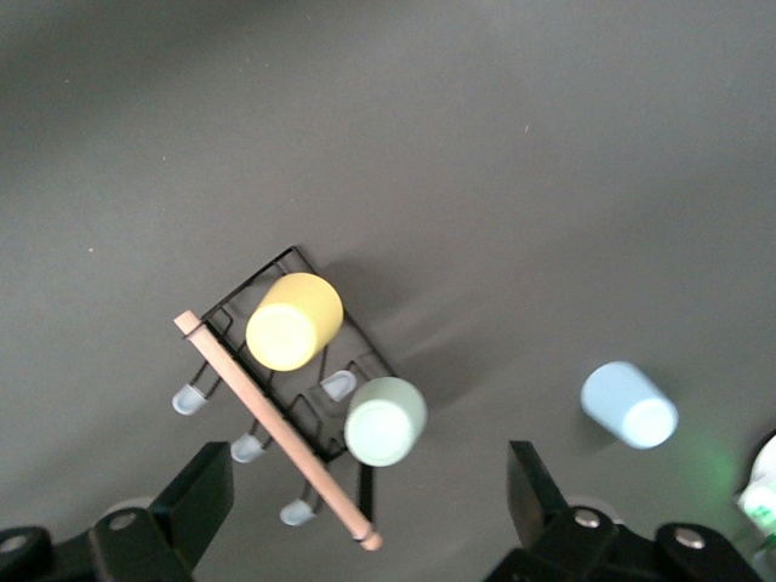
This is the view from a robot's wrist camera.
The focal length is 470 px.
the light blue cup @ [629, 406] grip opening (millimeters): 72
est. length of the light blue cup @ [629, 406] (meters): 0.105
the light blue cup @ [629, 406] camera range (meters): 0.488
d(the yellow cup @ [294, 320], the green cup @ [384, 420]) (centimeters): 11.1
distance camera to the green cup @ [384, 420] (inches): 15.3
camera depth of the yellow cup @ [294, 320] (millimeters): 368
